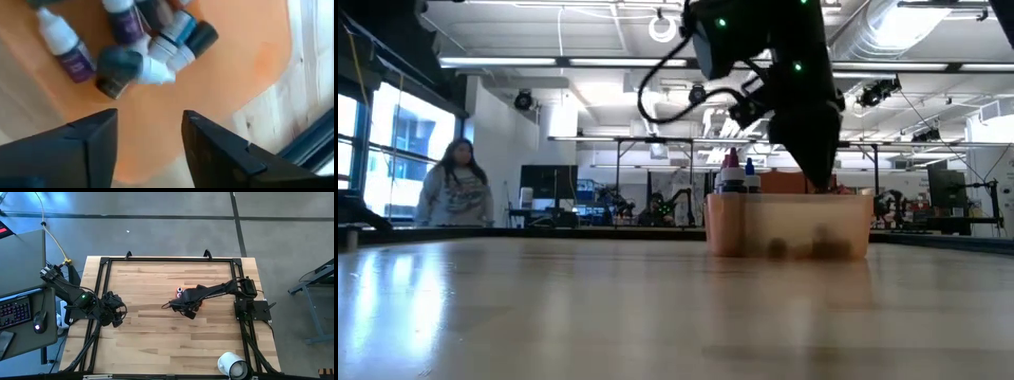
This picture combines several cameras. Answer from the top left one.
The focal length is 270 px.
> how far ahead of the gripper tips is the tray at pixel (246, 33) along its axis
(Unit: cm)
Approximately 13 cm
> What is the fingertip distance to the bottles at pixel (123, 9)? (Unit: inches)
Approximately 3 in
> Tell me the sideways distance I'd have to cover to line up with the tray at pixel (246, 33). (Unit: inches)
Right 4 in
